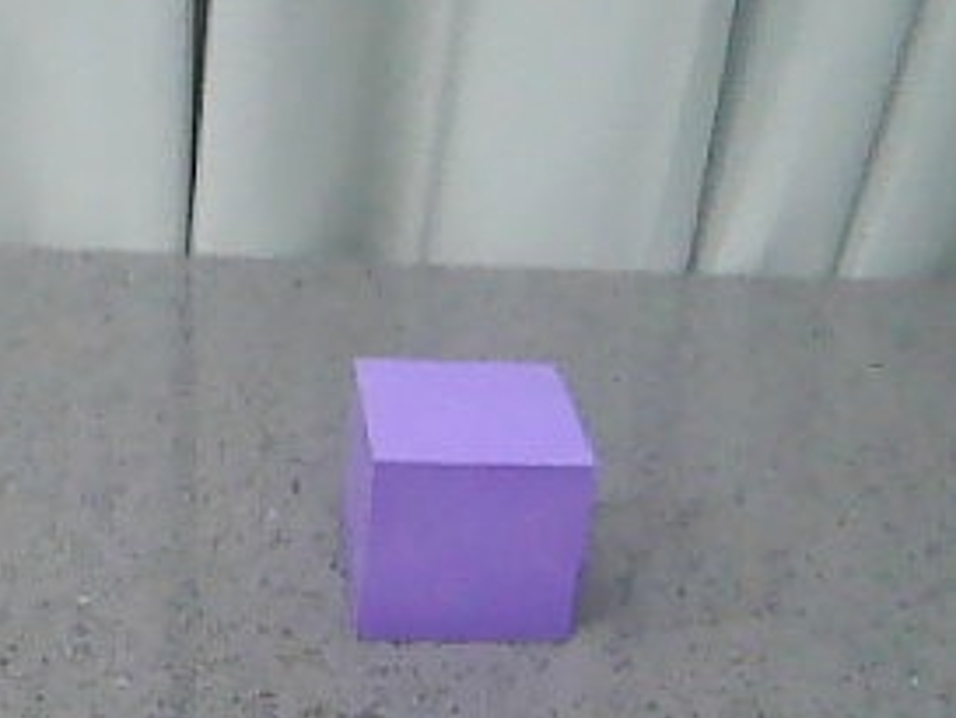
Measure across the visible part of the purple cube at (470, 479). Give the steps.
Actual size ≈ 8.1 cm
Endpoints: (470, 362), (470, 639)
Apparent size = 639 - 362 = 277 px
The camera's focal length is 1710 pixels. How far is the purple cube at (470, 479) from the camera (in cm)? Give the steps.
Depth = focal length · actual size / apparent size = 1710 · 8.1 / 277 = 50.0 cm
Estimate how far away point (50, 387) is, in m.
0.602
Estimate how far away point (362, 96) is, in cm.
69.3
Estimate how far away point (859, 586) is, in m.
0.526
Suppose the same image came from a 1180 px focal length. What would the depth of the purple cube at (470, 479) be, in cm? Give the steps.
Depth = focal length · actual size / apparent size = 1180 · 8.1 / 277 = 34.5 cm
